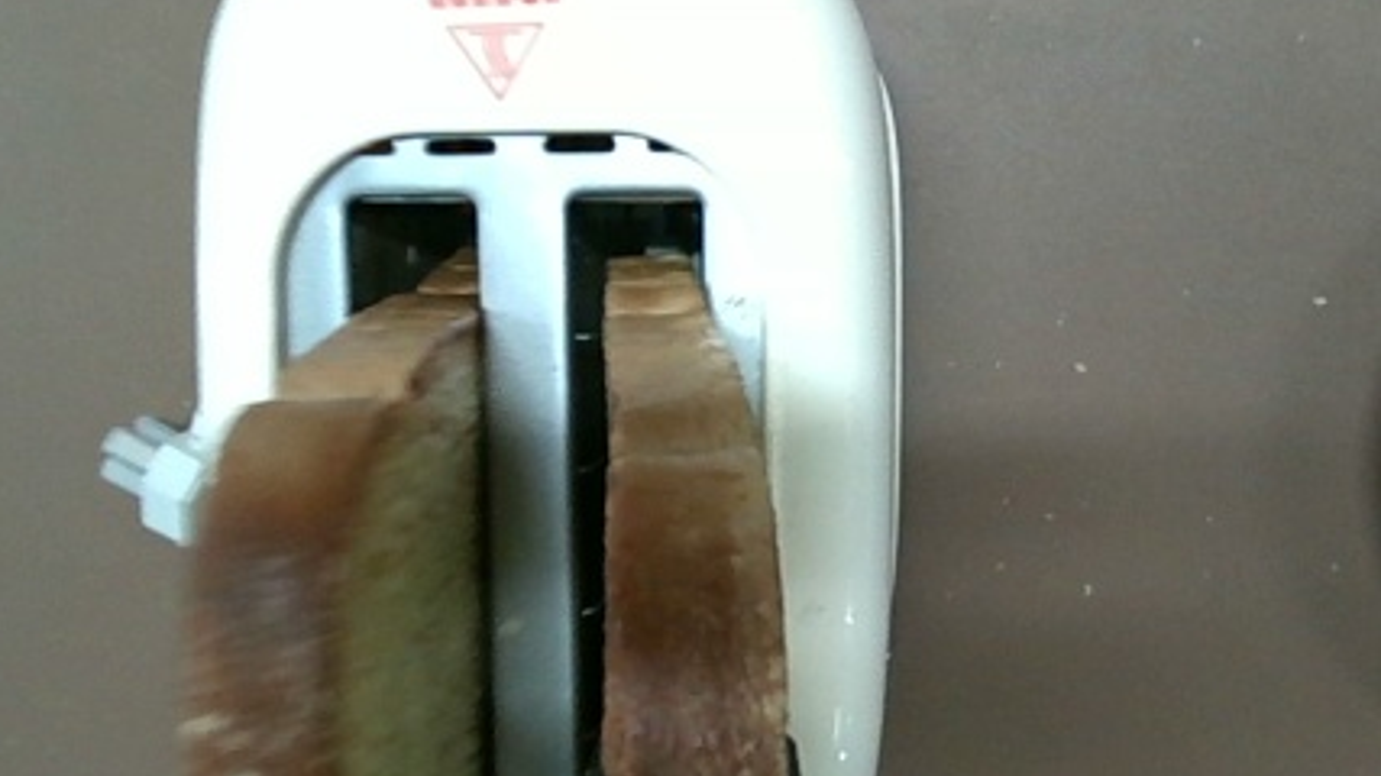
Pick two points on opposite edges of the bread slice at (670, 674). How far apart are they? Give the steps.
Actual span ≈ 1.8 cm
Opposite edges: (606, 674), (784, 674)
Apparent span = 784 − 606 = 178 px
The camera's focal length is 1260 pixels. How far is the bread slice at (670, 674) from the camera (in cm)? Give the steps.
Distance = focal length × actual span / apparent span = 1260 × 1.8 / 178 = 12.7 cm
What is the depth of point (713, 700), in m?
0.125
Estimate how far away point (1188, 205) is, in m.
0.367
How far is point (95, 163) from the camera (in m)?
0.392
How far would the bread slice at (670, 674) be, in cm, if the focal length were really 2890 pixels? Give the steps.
Distance = focal length × actual span / apparent span = 2890 × 1.8 / 178 = 29.2 cm
